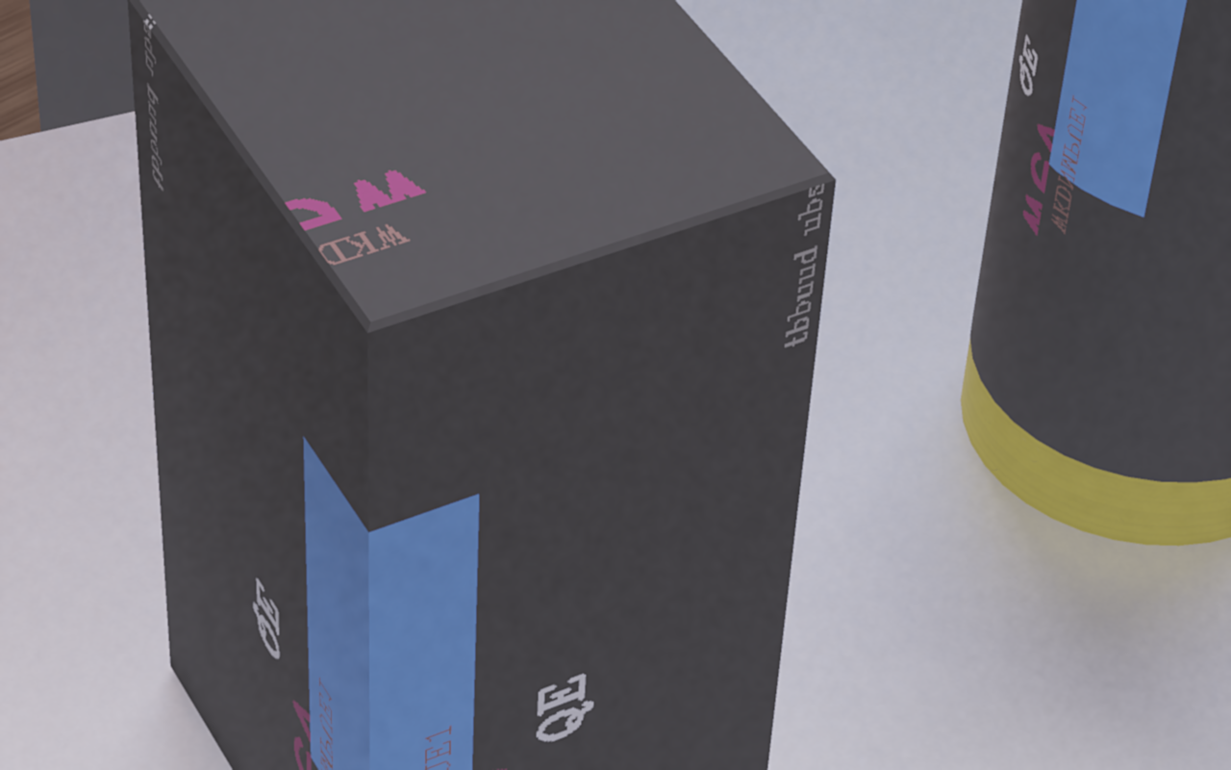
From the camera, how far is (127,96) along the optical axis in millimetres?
1699

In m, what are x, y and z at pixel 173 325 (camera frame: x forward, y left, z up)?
(0.486, 0.062, 0.008)

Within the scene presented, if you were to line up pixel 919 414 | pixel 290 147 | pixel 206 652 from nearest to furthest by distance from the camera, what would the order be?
1. pixel 290 147
2. pixel 206 652
3. pixel 919 414

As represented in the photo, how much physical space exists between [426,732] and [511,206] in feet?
0.26

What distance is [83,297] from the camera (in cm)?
61.1

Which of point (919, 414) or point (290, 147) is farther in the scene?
point (919, 414)

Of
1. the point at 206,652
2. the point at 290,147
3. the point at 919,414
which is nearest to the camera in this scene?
the point at 290,147

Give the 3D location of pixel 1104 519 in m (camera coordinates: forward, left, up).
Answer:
(0.576, -0.081, -0.022)

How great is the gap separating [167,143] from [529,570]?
0.245ft

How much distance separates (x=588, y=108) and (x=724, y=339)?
3.4 centimetres

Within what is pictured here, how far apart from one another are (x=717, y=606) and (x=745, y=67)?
0.678 feet

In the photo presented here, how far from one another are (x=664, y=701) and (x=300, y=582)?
0.06 metres

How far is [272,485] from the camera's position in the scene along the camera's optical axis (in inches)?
18.36

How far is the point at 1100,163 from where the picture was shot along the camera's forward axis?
53.1 centimetres

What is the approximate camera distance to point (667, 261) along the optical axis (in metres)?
0.43

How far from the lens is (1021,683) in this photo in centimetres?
55.4

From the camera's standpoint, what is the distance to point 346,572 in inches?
17.66

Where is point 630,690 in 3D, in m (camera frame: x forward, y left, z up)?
(0.485, -0.002, -0.043)

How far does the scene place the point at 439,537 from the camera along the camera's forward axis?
1.452 ft

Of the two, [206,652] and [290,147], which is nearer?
[290,147]

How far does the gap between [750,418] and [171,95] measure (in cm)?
8.7

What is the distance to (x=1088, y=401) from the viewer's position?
561 millimetres

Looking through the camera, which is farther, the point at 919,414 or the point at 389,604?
the point at 919,414
